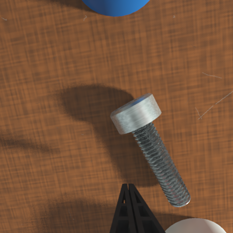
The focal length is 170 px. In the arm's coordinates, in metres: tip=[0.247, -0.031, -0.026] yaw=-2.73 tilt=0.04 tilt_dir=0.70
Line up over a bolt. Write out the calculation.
Bolt: pixel (152, 145)
Spot straight below the gripper: (125, 163)
Gap right in the image ≈ 0.019 m
Gap up in the image ≈ 0.027 m
Image right, in the arm's axes = (cos(yaw), sin(yaw)) = (cos(-2.73), sin(-2.73)) = (-0.916, -0.400)
Image up, in the arm's axes = (-sin(yaw), cos(yaw)) = (0.400, -0.916)
Move = gap right × image right + gap up × image up = 0.019 × (-0.916, -0.400) + 0.027 × (0.400, -0.916) = (-0.007, -0.032) m
New position = tip + move = (0.247, -0.031) + (-0.007, -0.032) = (0.240, -0.063) m
Length of the move = √((-0.007)² + (-0.032)²) = 0.033 m
Lined up already (within 0.02 m)? 0.033 ≥ 0.02, so no
